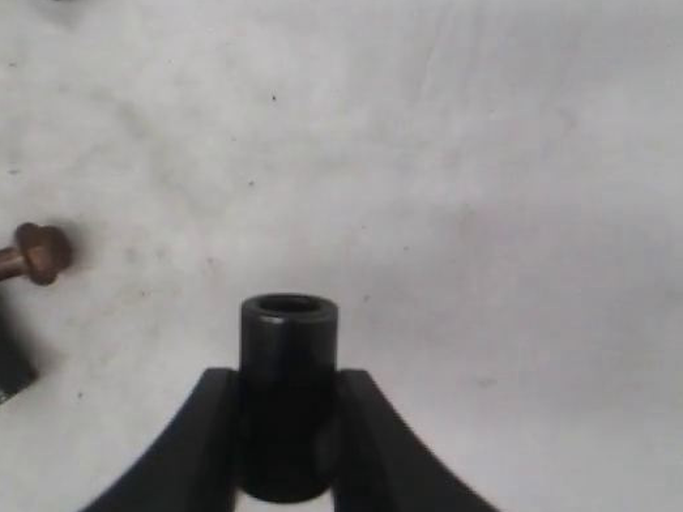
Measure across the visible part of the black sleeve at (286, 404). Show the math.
Real size ~ 3.6 cm
Edge pixels: (284, 502), (289, 294)
Size in pixels = sqrt((289 - 284)**2 + (502 - 294)**2) = 208 px
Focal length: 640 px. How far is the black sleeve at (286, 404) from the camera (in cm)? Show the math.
Distance = focal length * real size / size in pixels = 640 * 3.6 / 208 = 11.1 cm
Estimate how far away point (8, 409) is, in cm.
22.2
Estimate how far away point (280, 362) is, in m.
0.10
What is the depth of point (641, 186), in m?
0.20
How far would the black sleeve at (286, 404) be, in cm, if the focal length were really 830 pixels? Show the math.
Distance = focal length * real size / size in pixels = 830 * 3.6 / 208 = 14.4 cm
